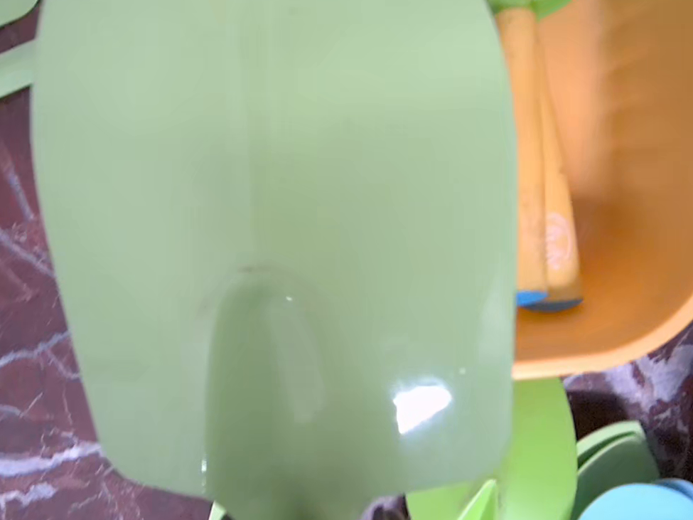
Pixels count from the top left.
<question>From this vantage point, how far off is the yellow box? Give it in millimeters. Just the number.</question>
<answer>185</answer>
